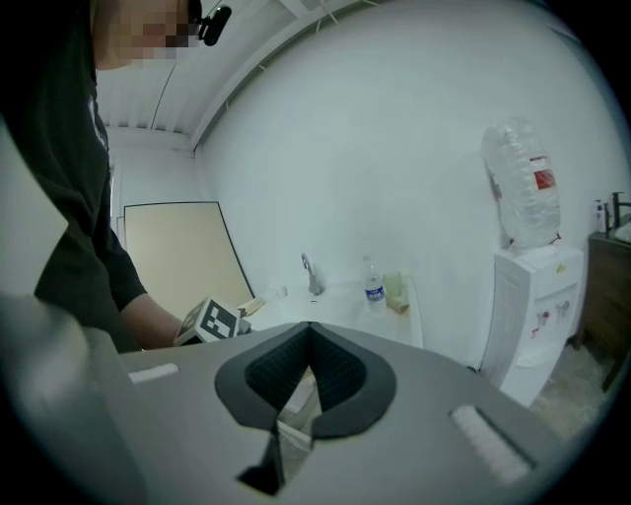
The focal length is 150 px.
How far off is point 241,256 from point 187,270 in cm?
49.3

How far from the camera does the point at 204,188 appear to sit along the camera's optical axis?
5.022ft

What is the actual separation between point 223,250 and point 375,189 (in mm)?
1374

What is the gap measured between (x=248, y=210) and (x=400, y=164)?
1115 millimetres

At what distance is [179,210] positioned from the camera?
3.553 feet

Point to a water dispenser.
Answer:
[537,306]

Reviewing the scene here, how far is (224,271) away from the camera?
1.252m

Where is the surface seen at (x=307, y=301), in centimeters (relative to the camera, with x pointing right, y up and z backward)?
(-3.7, -31.4, -85.7)

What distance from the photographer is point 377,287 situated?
47.0cm

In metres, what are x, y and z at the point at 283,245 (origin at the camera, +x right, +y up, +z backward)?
(-0.209, 0.026, -1.031)

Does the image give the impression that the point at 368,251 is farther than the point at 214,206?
No

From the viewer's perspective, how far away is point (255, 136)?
3.257ft

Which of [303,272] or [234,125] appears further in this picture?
[234,125]

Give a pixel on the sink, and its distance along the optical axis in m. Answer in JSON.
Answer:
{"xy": [339, 302], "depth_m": 0.729}

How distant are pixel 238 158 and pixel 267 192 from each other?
552mm

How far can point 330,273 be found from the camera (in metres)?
0.875

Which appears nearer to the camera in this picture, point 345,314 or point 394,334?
point 394,334

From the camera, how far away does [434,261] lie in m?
0.572

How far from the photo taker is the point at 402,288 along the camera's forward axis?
57.9 centimetres
